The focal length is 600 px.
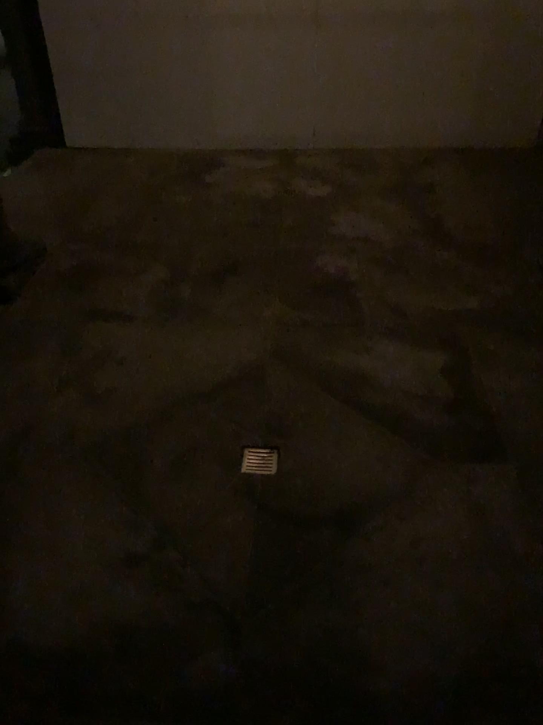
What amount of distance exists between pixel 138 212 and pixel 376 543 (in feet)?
10.9

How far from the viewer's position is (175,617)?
182 centimetres

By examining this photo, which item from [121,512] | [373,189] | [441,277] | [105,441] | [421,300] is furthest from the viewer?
[373,189]

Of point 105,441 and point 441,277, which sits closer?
point 105,441

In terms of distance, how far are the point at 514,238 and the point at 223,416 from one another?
2.57 meters

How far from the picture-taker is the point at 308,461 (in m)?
2.36

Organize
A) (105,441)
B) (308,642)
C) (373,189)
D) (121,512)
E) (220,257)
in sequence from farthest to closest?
(373,189) > (220,257) > (105,441) > (121,512) > (308,642)

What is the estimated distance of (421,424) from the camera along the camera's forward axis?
252 cm

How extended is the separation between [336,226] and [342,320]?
4.07ft

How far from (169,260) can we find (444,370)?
6.27ft

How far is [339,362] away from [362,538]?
1.04m

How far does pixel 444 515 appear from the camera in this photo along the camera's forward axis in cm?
212

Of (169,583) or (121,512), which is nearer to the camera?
(169,583)

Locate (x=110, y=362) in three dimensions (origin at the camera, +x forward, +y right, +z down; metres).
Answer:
(2.93, -0.78, 0.04)

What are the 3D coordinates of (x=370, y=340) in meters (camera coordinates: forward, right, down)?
(3.06, 0.51, -0.08)

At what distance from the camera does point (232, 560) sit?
1984 millimetres

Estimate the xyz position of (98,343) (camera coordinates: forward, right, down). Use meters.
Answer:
(3.07, -0.88, -0.06)

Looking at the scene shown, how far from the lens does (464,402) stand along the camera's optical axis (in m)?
2.63

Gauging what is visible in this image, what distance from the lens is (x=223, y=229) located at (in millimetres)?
4234

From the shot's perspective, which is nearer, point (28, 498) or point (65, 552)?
point (65, 552)

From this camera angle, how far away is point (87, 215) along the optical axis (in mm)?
4477

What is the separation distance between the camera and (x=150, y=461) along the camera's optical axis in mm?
2371

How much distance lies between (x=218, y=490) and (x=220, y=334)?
1080 millimetres
